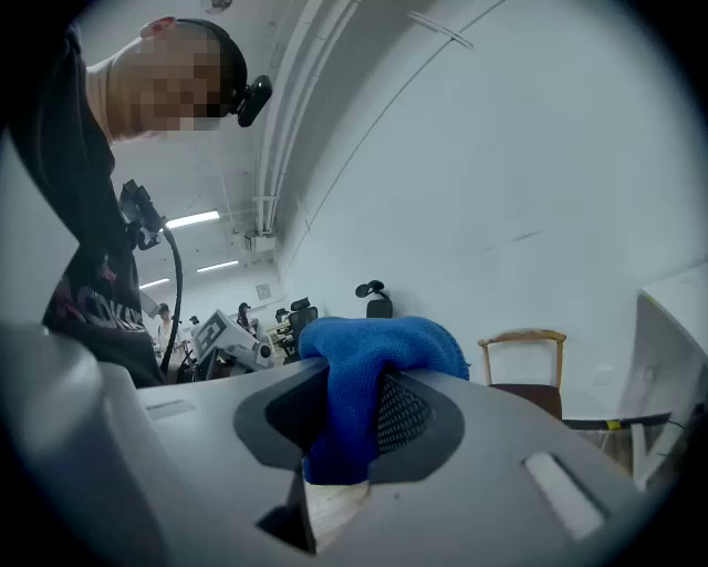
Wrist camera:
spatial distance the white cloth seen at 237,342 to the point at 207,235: No white cloth in view.
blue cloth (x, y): 356,382
